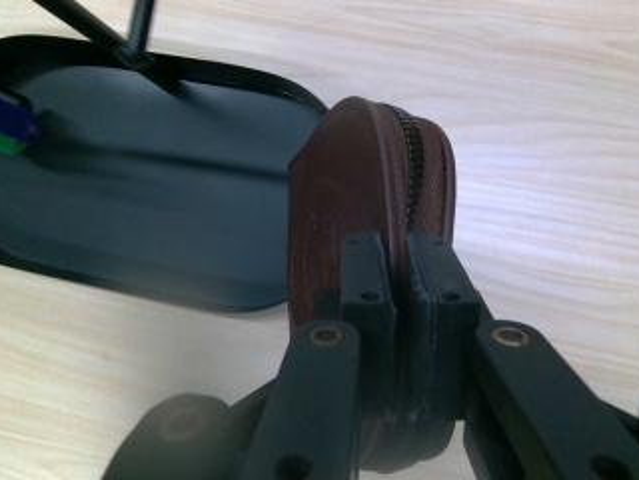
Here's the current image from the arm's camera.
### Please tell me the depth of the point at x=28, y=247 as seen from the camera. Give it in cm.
Depth: 32.1 cm.

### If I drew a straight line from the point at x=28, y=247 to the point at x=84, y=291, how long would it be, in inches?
Roughly 2.1 in in a straight line.

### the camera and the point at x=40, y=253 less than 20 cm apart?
No.

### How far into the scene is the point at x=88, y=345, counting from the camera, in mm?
309 mm from the camera.

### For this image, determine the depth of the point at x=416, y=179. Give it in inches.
Maybe 3.9 in.

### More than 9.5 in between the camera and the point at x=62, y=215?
Yes.

